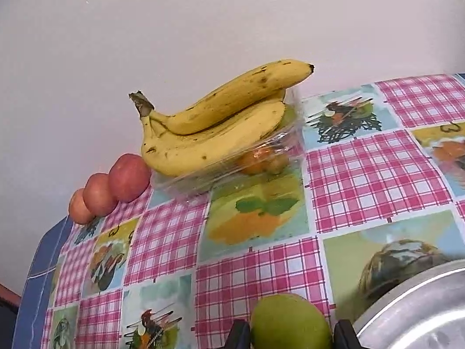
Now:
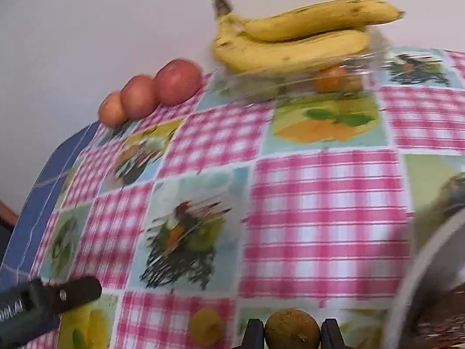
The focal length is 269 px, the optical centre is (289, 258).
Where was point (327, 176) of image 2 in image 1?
[254, 278]
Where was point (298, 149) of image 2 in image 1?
[228, 252]
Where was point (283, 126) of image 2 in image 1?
[216, 226]
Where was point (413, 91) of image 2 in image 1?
[341, 149]
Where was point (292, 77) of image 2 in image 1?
[217, 170]
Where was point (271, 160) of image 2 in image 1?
[207, 267]
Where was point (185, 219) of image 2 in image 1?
[150, 326]
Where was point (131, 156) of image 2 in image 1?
[102, 259]
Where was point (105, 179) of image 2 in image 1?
[84, 281]
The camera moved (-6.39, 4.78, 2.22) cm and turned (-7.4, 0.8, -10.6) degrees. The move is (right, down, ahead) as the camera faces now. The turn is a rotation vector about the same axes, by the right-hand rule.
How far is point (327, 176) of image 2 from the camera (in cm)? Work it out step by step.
Same point in image 1: (254, 278)
Lens distortion: small
Without the rotation = (254, 278) rotated by (7.4, -0.8, 10.6) degrees = (250, 236)
Shift in x = 250 - 327 = -77 px
Pixels from centre = 250 - 289 = -39 px
Depth = (focal length · move right - pixels from centre · move ahead) / shift = (269 · (-6.39) - (-39) · 2.22) / (-77) = (-1718.91 - (-86.58)) / (-77) = -1632.33 / (-77) = 21.2 cm
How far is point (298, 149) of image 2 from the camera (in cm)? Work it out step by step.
Same point in image 1: (228, 252)
Lens distortion: too large to triangulate
Depth by eye ≈ 22.7 cm
